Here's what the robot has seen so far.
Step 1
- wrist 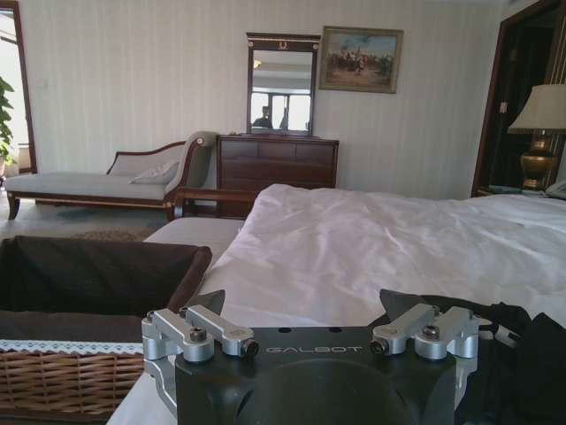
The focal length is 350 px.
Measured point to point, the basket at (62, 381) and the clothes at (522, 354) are 0.57 metres apart.
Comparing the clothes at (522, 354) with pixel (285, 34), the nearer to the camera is the clothes at (522, 354).
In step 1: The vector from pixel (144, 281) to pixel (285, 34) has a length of 3.25 metres.
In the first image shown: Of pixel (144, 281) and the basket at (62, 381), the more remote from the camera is pixel (144, 281).
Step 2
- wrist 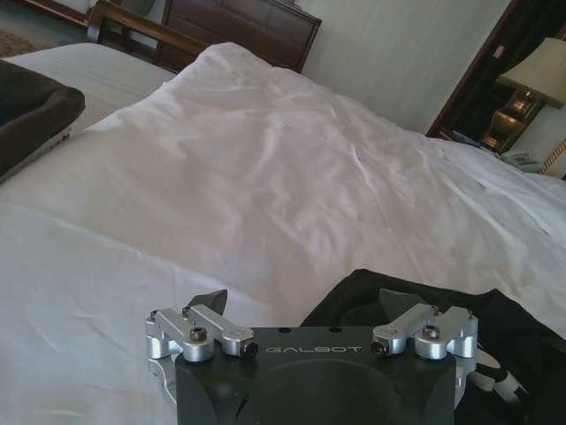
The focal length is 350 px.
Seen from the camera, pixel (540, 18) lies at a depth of 2.85 metres.
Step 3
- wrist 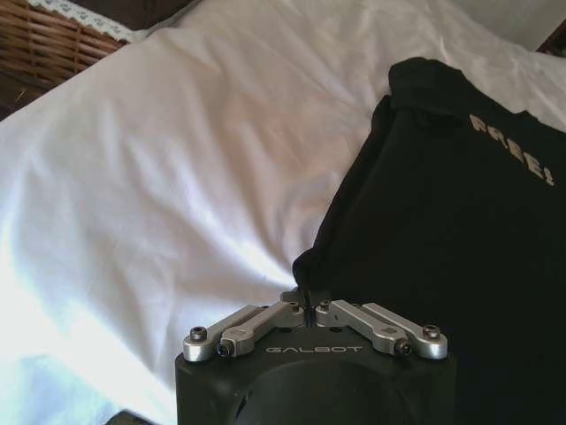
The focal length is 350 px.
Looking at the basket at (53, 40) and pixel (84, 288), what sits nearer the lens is pixel (84, 288).
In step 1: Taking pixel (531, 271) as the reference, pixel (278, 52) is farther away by 2.58 metres.
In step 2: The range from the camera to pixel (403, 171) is 0.86 metres.
